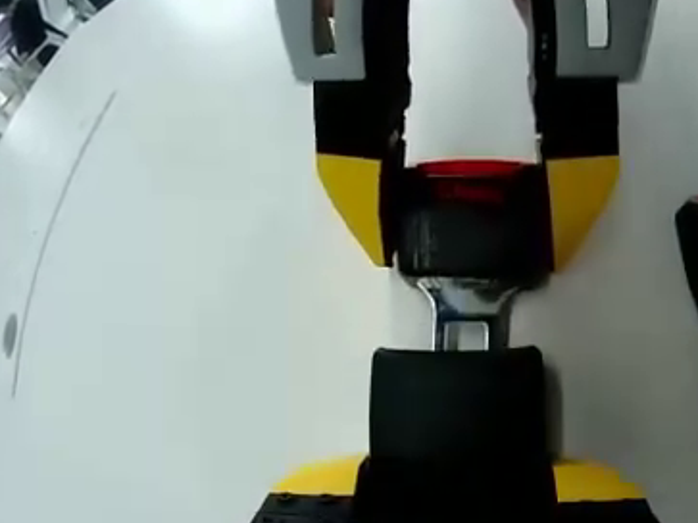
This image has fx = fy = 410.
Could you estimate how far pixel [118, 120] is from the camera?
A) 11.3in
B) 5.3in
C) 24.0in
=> A) 11.3in
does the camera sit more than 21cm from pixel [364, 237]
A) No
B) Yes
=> A) No
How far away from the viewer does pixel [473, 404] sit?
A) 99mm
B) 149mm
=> A) 99mm
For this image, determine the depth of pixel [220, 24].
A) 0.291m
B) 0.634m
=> A) 0.291m
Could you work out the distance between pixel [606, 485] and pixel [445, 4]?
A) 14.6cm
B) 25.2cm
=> B) 25.2cm
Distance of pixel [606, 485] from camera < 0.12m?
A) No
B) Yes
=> B) Yes
